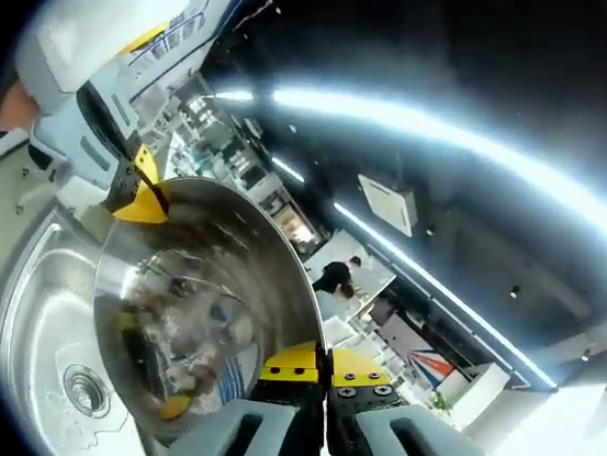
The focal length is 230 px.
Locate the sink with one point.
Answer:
[35, 291]

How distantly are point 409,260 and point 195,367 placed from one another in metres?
4.41

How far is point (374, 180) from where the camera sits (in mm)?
3195

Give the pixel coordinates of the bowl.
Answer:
[189, 302]

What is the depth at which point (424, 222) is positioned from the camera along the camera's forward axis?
3.11m

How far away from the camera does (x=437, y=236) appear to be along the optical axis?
3.03 metres

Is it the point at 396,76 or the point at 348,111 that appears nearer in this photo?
the point at 396,76

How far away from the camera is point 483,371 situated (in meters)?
3.36

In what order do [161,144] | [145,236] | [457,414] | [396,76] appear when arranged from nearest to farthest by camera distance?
[145,236]
[396,76]
[161,144]
[457,414]

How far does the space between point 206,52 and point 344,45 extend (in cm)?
391.4

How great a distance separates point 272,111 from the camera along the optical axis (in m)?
4.50

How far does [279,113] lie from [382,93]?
2.72 m

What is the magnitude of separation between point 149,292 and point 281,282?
0.11 m

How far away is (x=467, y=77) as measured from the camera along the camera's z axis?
4.137 feet

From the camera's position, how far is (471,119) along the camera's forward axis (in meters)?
1.50

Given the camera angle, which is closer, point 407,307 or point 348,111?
point 348,111

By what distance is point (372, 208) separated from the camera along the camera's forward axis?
12.594ft

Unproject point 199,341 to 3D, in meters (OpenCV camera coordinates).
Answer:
(-0.077, 0.079, 0.141)

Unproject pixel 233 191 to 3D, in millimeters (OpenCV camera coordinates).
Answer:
(-38, -19, 120)
